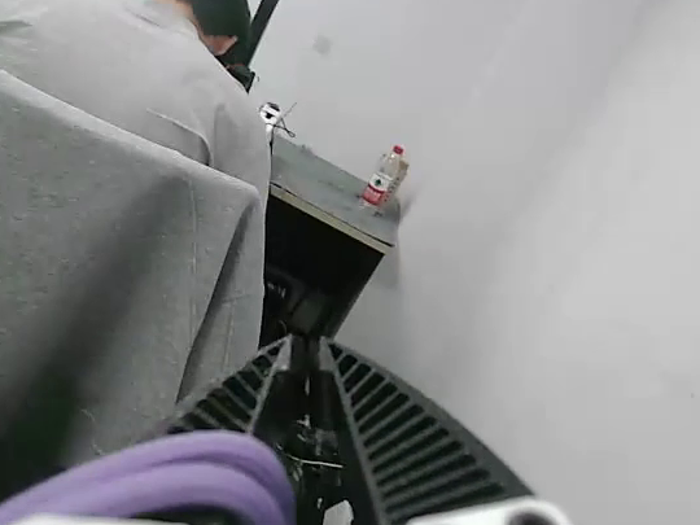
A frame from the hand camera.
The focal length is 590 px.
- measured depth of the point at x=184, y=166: 22.9 in.
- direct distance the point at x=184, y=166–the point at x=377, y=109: 57.4 in.
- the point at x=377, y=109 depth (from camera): 76.9 in.
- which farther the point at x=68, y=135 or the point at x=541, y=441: The point at x=541, y=441.
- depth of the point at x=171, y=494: 3.4 in.
